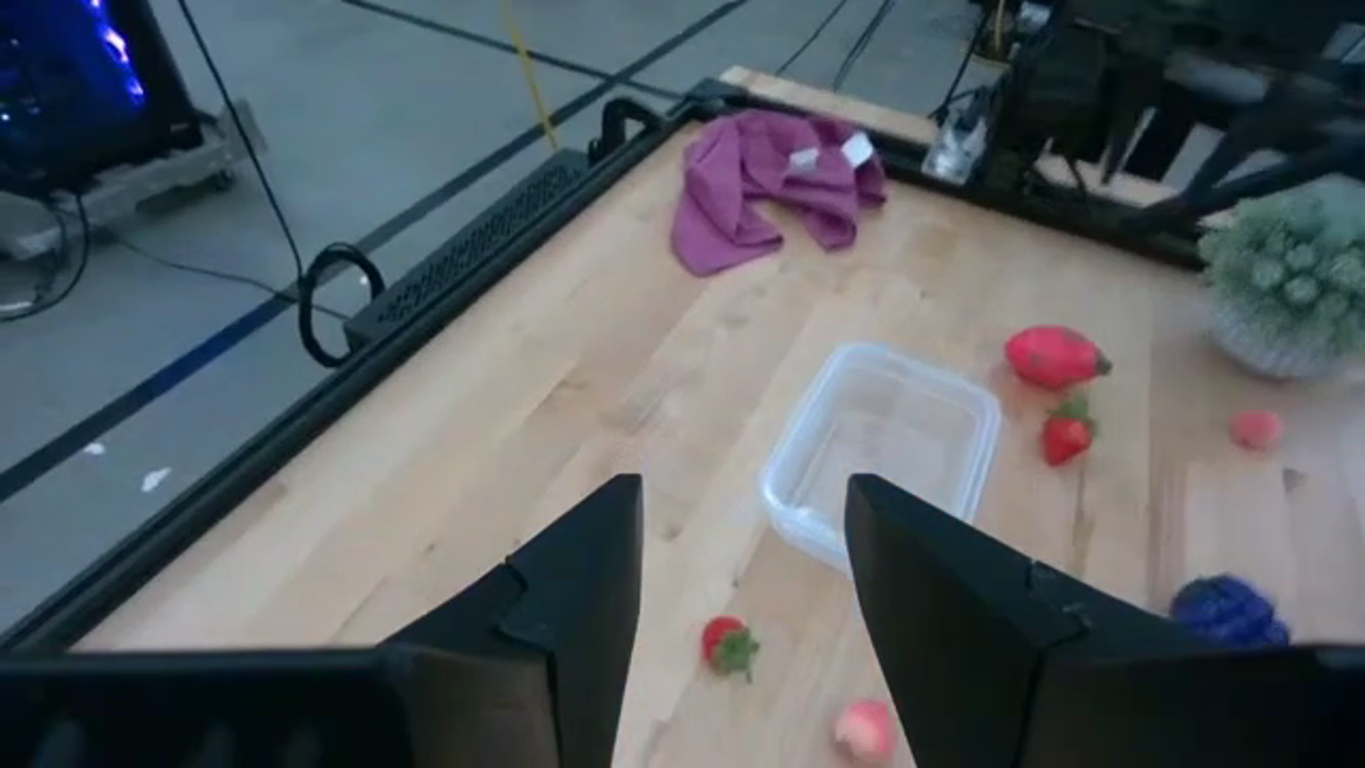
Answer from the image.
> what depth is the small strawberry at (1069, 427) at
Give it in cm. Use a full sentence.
Seen from the camera, the small strawberry at (1069, 427) lies at a depth of 49.3 cm.
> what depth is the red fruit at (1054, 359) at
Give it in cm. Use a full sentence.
Seen from the camera, the red fruit at (1054, 359) lies at a depth of 53.6 cm.
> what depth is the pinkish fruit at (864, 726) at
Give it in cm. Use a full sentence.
Seen from the camera, the pinkish fruit at (864, 726) lies at a depth of 35.2 cm.
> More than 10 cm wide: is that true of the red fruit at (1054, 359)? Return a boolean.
False
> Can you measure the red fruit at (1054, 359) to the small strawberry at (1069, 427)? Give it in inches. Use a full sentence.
A string stretched from the red fruit at (1054, 359) to the small strawberry at (1069, 427) would measure 2.7 in.
